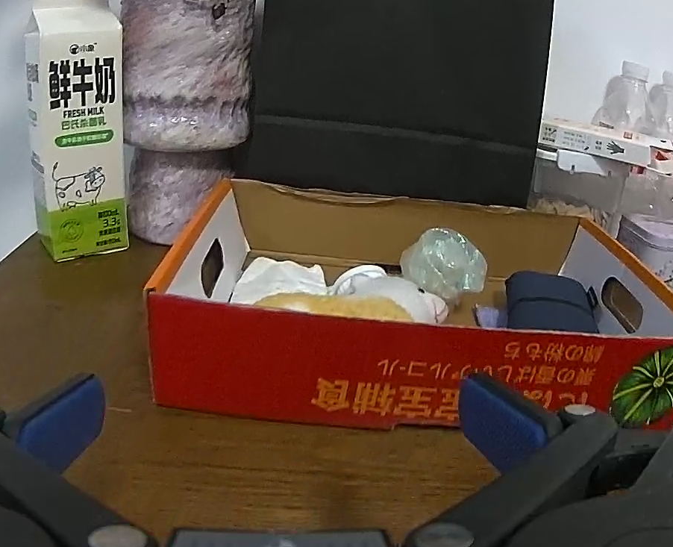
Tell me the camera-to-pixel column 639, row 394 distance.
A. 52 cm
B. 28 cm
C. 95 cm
B.
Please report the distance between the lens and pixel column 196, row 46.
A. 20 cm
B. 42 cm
B.
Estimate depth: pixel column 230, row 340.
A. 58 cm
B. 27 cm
B.
